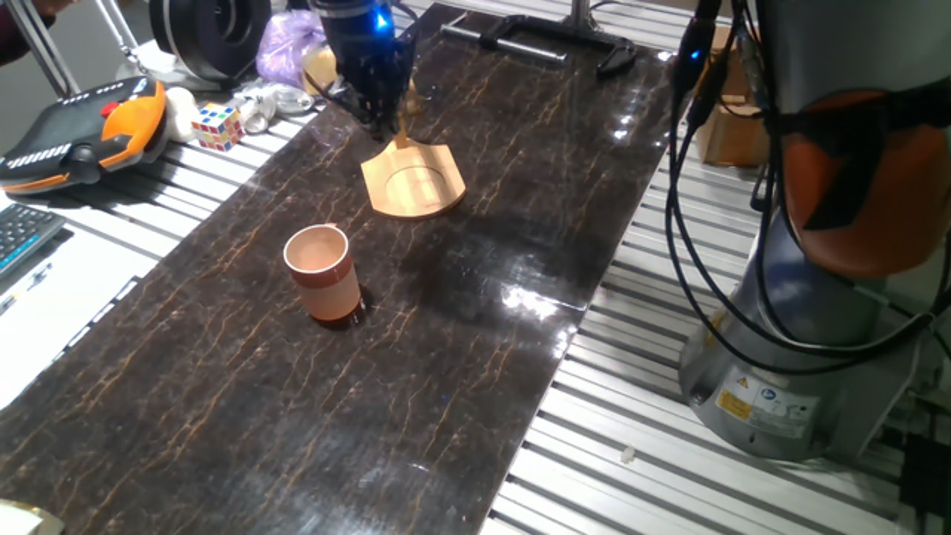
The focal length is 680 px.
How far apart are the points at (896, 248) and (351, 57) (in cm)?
53.1
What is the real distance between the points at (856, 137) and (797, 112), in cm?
4.3
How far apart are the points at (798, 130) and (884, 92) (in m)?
0.057
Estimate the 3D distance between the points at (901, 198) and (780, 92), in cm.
10.9
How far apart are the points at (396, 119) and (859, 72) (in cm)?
51.4
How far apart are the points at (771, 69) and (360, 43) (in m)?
0.404
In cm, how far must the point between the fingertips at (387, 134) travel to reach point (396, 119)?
2.4
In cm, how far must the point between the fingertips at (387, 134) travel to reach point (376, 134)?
2.6
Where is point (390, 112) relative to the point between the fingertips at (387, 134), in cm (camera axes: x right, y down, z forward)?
0.6, -2.4, -1.6
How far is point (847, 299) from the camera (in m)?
0.516
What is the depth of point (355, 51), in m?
0.712
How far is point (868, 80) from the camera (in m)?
0.444
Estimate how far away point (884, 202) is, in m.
0.462
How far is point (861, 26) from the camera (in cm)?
43.4
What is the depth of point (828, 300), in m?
0.534
